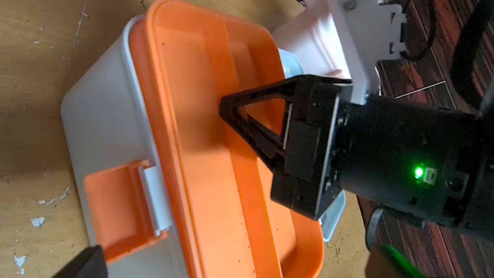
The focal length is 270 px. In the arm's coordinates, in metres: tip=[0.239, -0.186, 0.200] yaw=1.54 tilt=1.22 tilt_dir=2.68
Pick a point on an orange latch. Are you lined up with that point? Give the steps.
Orange latch: pixel (123, 208)
Spot straight below the gripper: (39, 273)
Offset right in the image ≈ -0.010 m (measured parallel to the ground, though from here the point appears right of the landing spot)
Offset up in the image ≈ 0.025 m
Image right, in the arm's axes = (cos(yaw), sin(yaw)) = (cos(1.54), sin(1.54)) = (0.031, 1.000)
Image up, in the arm's axes = (-sin(yaw), cos(yaw)) = (-1.000, 0.031)
Move = offset right × image right + offset up × image up = -0.010 × (0.031, 1.000) + 0.025 × (-1.000, 0.031) = (-0.025, -0.009) m
Target = tip + move = (0.239, -0.186) + (-0.025, -0.009) = (0.214, -0.195) m
Distance to move = √((-0.025)² + (-0.009)²) = 0.027 m
Lined up (within 0.02 m)? 0.027 ≥ 0.02, so no
